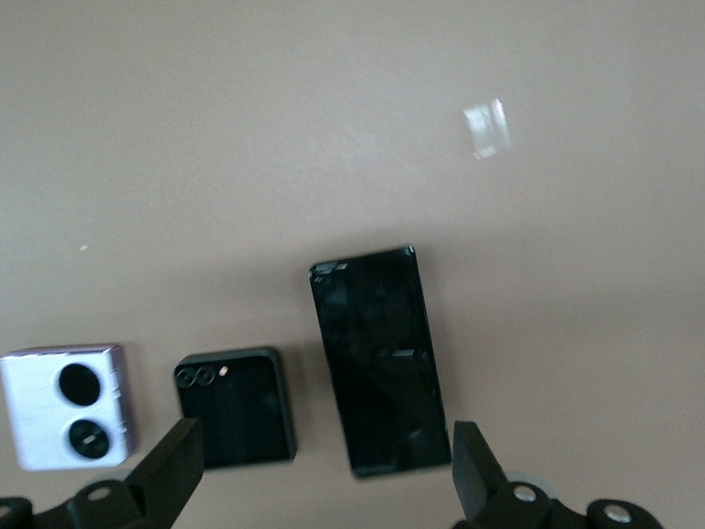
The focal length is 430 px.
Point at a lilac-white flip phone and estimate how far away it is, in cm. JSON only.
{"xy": [67, 403], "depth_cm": 29.1}
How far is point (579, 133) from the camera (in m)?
0.270
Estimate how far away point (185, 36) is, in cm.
26.6
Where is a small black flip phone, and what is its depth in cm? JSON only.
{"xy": [236, 406], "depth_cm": 29.1}
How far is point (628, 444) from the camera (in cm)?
30.2
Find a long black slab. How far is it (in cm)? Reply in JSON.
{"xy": [380, 362], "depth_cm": 27.8}
